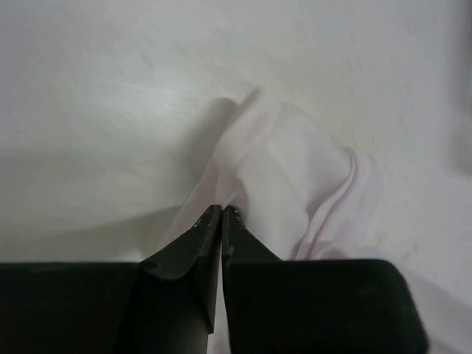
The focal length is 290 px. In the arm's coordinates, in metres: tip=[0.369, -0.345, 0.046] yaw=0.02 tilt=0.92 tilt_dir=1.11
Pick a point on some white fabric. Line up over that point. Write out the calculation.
White fabric: pixel (305, 193)
Going straight down, the gripper lands at: (198, 204)
Error right in the image ≈ 0.074 m
Error up in the image ≈ 0.003 m
Image right, in the arm's axes = (cos(yaw), sin(yaw)) = (cos(0.02), sin(0.02)) = (1.000, 0.020)
Image up, in the arm's axes = (-sin(yaw), cos(yaw)) = (-0.020, 1.000)
Move = error right × image right + error up × image up = 0.074 × (1.000, 0.020) + 0.003 × (-0.020, 1.000) = (0.074, 0.004) m
Target = tip + move = (0.369, -0.345) + (0.074, 0.004) = (0.443, -0.341) m
Distance to move = √(0.074² + 0.004²) = 0.074 m
Lined up to begin with (within 0.02 m)? 0.074 ≥ 0.02, so no
